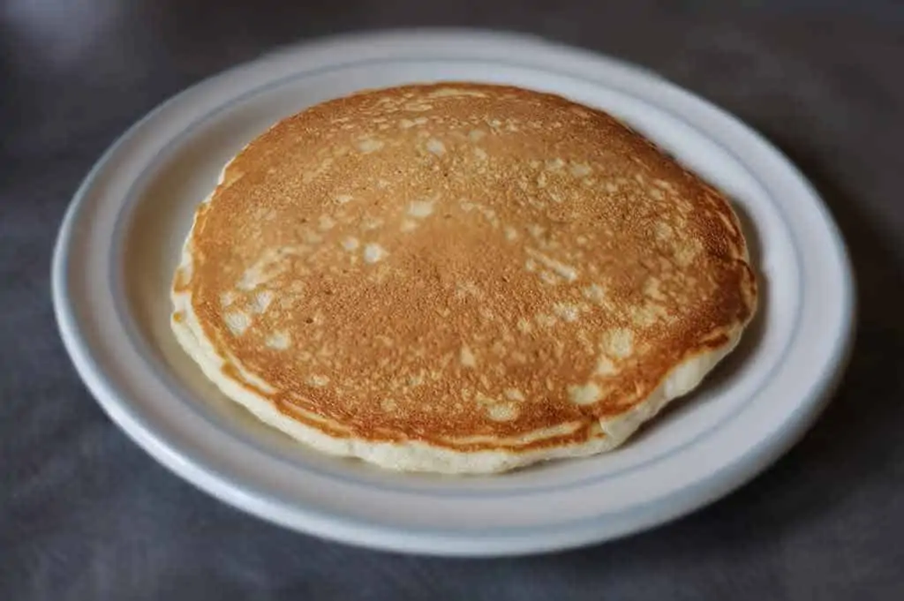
The spot at (149, 313) lies at roughly 431 mm from the camera.
The pancake located at (461, 277) has a depth from the camera of 420 mm.
The distance between the camera and the spot at (197, 287) comes out to 433 mm.
The spot at (2, 482) lies at roughly 408 mm from the camera.
The z-distance from the camera to the spot at (456, 279) is 420 mm.
Measured point to point, the pancake located at (461, 277) and the spot at (2, 482) are 139 mm apart.
